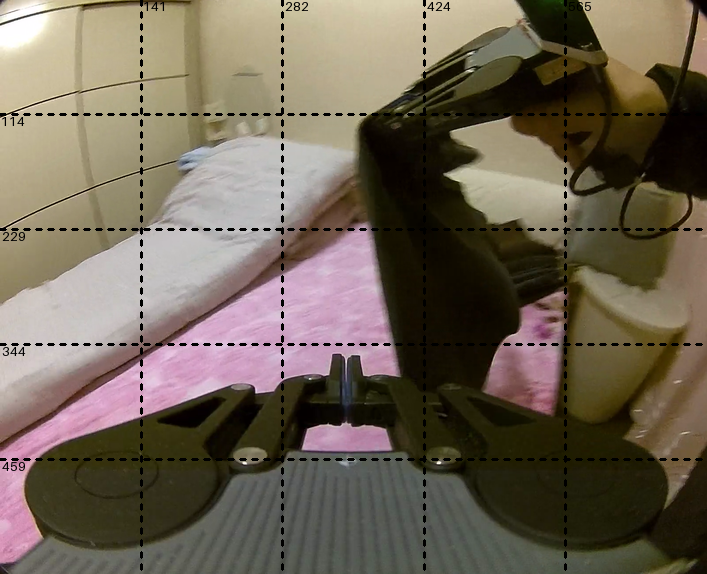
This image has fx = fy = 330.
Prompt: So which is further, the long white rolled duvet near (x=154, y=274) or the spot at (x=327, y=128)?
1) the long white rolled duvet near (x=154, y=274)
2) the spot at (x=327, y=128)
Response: 2

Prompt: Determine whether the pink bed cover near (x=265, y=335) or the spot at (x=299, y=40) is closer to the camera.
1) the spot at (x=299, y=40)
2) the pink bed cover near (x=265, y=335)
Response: 2

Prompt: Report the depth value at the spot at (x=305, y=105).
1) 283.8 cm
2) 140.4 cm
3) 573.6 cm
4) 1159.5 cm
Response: 2

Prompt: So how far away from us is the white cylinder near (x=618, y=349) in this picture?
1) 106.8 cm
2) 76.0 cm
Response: 2

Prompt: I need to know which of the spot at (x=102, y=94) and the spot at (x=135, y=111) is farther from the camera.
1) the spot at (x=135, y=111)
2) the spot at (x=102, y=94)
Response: 1

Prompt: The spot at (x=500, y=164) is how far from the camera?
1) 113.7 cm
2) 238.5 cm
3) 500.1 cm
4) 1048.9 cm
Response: 1

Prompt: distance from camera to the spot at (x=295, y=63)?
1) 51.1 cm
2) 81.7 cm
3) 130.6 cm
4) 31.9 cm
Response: 3

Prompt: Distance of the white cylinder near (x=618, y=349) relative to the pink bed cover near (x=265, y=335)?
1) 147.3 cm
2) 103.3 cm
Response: 2

